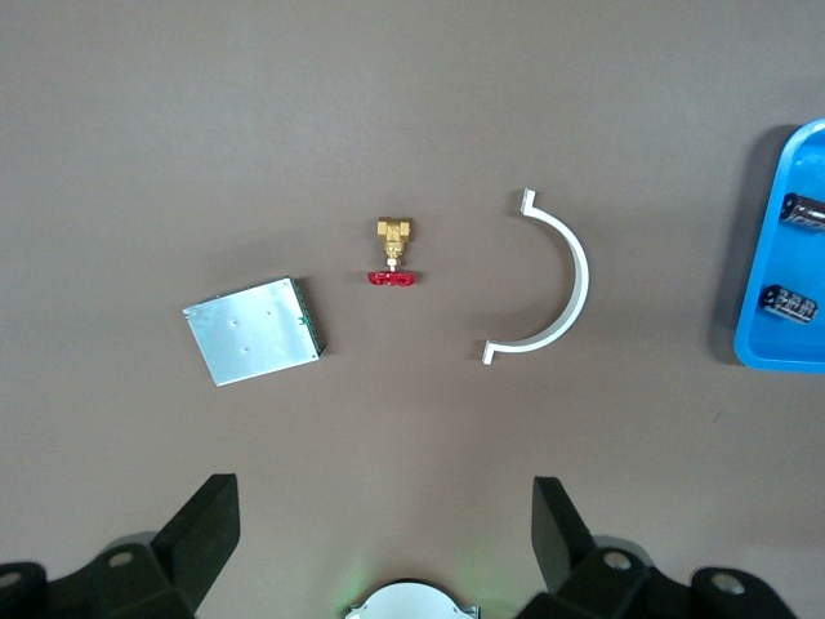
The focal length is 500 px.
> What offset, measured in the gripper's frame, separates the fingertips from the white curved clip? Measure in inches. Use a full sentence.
The TCP reaches the white curved clip after a tool-frame translation of 6.5in to the right, 0.3in up and 15.7in forward.
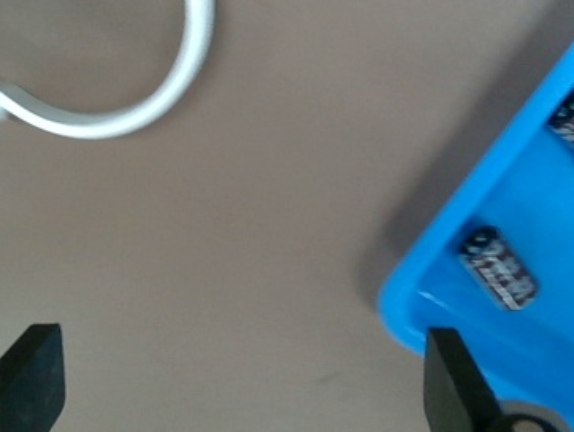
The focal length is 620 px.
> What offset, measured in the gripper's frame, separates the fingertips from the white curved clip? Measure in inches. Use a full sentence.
The TCP reaches the white curved clip after a tool-frame translation of 6.4in to the left, 2.4in up and 8.6in forward.
